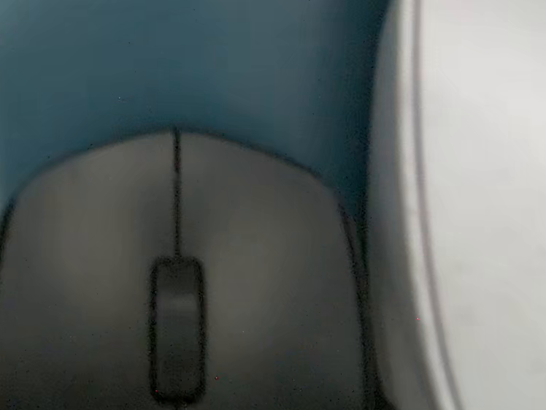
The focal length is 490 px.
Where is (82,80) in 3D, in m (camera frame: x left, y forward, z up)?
(0.030, 0.072, 0.018)

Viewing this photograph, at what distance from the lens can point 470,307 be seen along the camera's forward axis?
0.067 metres

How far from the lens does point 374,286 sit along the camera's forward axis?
80mm

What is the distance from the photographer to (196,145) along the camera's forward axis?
0.238 feet

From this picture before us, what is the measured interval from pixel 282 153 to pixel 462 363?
0.116ft

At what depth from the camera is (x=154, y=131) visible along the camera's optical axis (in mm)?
77

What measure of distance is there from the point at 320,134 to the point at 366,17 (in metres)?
0.018

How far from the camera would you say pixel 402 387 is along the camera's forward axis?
0.080 metres

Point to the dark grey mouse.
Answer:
(174, 302)

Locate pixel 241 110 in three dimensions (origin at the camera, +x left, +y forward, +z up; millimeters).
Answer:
(5, 79, 14)

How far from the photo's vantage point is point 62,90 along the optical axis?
0.072 meters

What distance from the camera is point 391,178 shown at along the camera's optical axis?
2.69 inches

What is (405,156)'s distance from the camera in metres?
0.065
